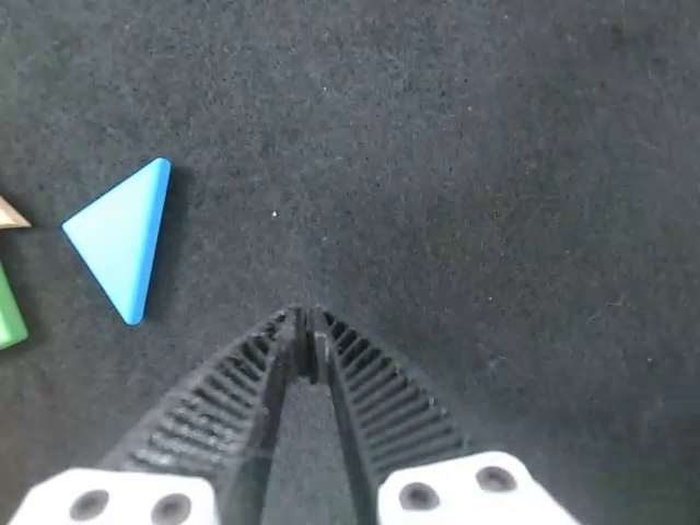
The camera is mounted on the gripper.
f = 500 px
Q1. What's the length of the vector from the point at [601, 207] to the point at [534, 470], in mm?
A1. 75

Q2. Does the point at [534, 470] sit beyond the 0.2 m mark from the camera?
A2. no

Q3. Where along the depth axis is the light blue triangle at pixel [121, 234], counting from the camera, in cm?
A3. 14.0

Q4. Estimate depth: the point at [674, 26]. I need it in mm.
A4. 137

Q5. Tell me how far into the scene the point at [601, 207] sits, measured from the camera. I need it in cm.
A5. 13.8

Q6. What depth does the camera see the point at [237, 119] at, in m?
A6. 0.146

